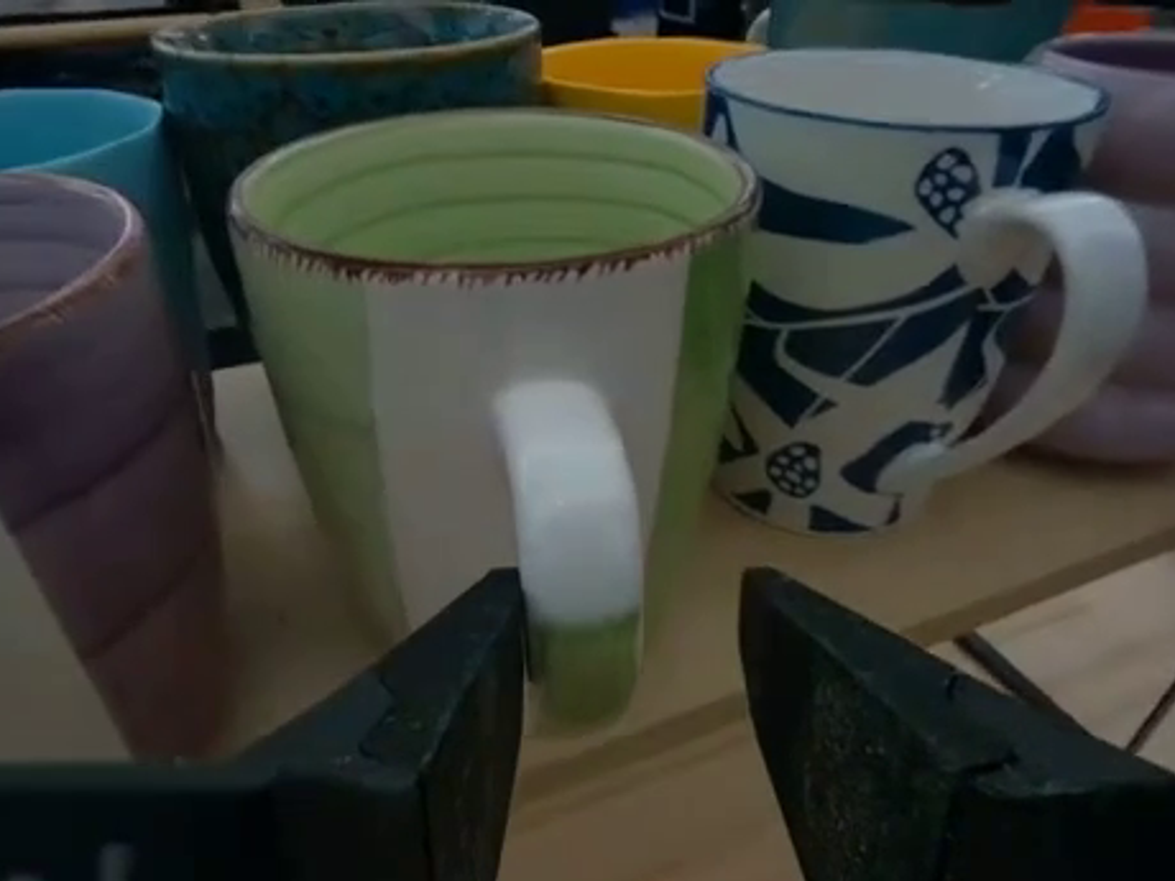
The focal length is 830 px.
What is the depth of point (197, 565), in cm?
13.7
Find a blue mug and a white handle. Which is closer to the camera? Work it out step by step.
Blue mug: pixel (77, 131), depth ≈ 22.0 cm
White handle: pixel (553, 420), depth ≈ 11.3 cm
Compare the depths: 11.3 < 22.0
Closer to the camera: white handle
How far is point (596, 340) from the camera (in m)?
0.117
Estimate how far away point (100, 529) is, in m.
0.112
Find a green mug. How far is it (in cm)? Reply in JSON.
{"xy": [440, 407], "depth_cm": 12.0}
